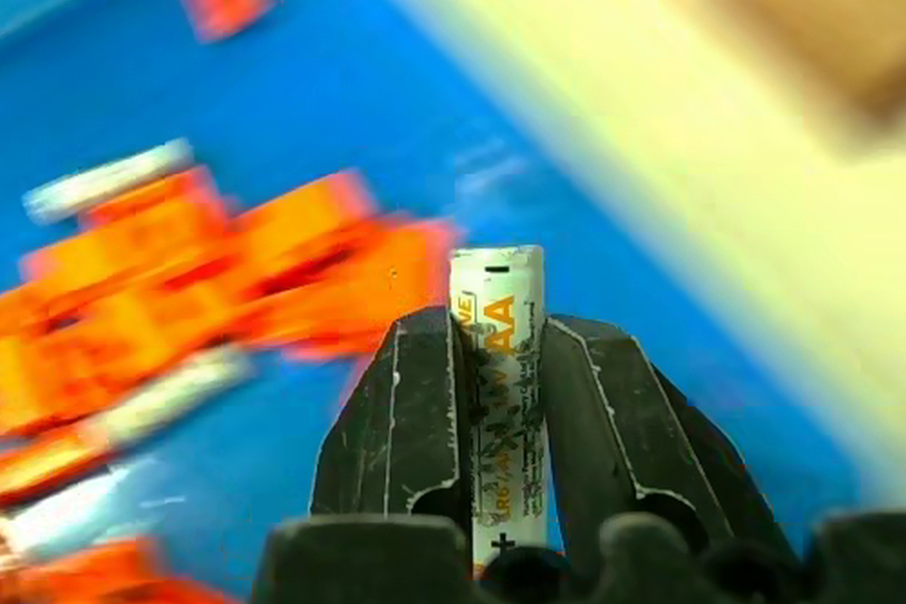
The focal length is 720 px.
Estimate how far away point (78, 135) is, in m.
0.260
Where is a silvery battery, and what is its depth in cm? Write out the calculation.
Location: (82, 191)
Endpoints: (27, 213), (190, 145)
Apparent size = √((190 − 27)² + (213 − 145)²) = 177 px
True size ≈ 6.0 cm
Depth = focal length × true size ÷ apparent size = 720 × 6.0 ÷ 177 = 24.4 cm
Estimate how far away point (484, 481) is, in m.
0.107
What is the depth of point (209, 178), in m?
0.255
